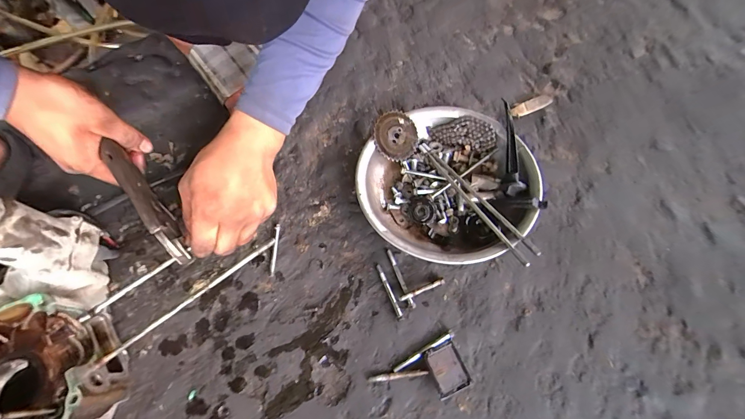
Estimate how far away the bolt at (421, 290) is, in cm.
34.2
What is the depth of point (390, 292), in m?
0.339
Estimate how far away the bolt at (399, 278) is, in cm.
34.9
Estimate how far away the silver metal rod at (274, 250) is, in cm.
37.1
